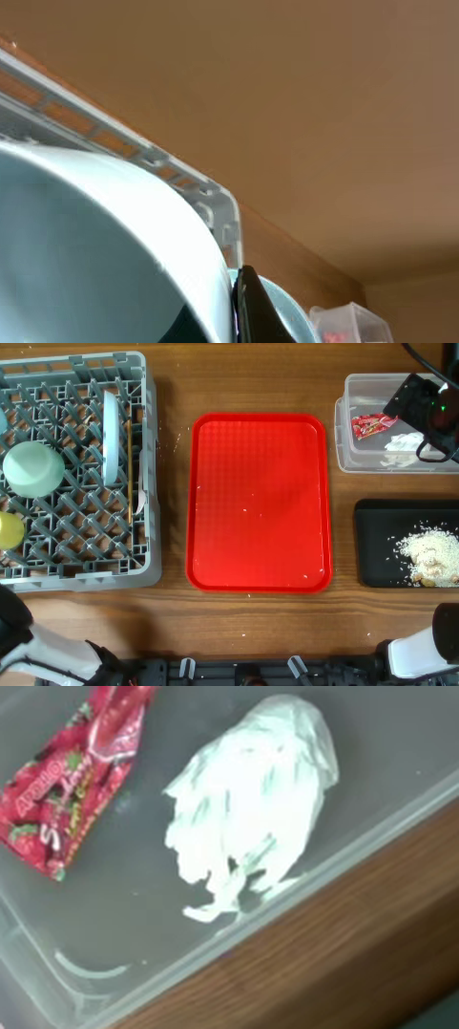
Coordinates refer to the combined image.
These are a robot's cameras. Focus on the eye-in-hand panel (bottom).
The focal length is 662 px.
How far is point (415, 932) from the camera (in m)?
0.339
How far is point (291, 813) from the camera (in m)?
0.316
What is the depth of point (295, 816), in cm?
31.6
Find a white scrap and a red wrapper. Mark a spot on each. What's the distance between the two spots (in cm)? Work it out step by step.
White scrap: at (254, 792), depth ≈ 31.7 cm
Red wrapper: at (82, 751), depth ≈ 33.9 cm
Gap across the image ≈ 8.9 cm
Depth gap = 33.9 − 31.7 = 2.2 cm
Straight-line distance = √(gap across the image² + depth gap²) = √(8.9² + 2.2²) = 9.2 cm
